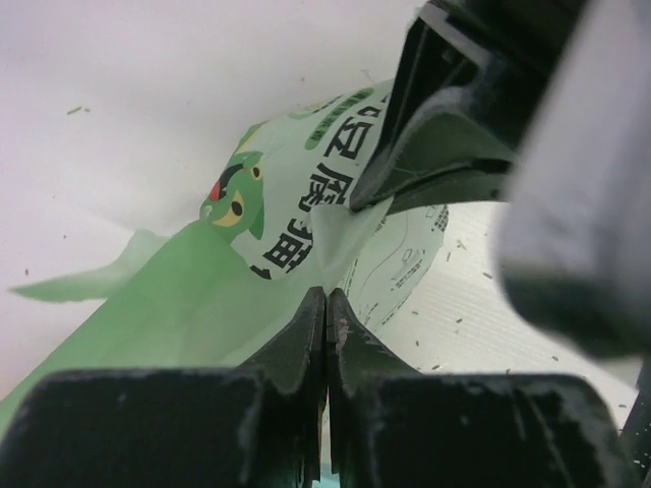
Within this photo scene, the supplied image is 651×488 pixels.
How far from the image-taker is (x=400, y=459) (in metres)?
0.029

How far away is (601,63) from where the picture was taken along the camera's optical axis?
0.181ft

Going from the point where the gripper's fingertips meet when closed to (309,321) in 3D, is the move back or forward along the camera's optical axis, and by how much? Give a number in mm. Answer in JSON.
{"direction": "back", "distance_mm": 44}

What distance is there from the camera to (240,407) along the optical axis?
32 millimetres

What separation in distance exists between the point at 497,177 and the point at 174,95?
34.6 centimetres

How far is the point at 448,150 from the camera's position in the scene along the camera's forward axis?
104mm

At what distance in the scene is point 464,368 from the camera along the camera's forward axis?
0.333 m

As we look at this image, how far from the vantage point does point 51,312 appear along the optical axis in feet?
1.238

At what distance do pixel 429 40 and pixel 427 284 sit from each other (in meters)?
0.242

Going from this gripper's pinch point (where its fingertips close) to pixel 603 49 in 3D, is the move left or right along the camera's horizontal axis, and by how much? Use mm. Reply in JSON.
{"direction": "right", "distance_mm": 41}

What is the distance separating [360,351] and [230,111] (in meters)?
0.326

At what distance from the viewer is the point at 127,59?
1.228 feet

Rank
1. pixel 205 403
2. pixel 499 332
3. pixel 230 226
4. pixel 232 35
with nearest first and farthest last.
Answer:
pixel 205 403
pixel 230 226
pixel 499 332
pixel 232 35

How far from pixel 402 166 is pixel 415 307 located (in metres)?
0.235

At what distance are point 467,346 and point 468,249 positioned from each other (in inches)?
3.20

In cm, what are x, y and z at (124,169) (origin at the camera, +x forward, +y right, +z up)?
(37.2, -19.6, 7.0)

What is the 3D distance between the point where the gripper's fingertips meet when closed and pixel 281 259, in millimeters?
48

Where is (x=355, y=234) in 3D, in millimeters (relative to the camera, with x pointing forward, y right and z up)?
(151, 9, 3)

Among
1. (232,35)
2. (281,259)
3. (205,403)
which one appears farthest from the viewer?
(232,35)

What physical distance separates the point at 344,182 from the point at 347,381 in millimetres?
129

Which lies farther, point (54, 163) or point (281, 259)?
point (54, 163)

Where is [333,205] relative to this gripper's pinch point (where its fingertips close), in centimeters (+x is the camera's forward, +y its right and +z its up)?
(3.3, 0.3, 3.6)

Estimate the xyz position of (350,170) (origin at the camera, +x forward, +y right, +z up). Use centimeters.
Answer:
(18.6, 0.9, 3.4)

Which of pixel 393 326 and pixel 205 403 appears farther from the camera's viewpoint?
pixel 393 326

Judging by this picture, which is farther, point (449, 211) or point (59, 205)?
point (59, 205)

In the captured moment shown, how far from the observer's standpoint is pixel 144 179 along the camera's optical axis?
0.370m

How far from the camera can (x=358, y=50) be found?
0.349 metres
